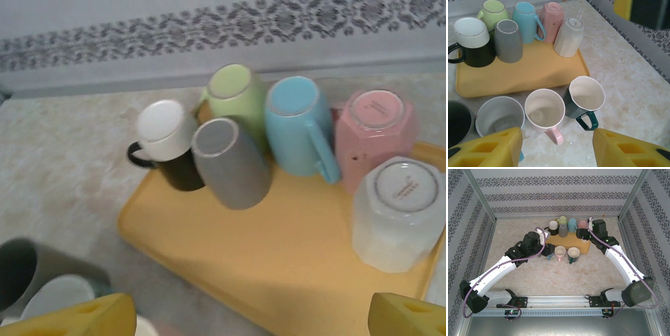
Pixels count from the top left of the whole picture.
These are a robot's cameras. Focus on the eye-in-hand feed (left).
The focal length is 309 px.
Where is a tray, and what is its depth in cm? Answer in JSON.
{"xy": [273, 260], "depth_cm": 35.5}
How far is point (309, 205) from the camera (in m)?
0.375
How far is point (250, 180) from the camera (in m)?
0.356
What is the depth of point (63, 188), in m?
0.507
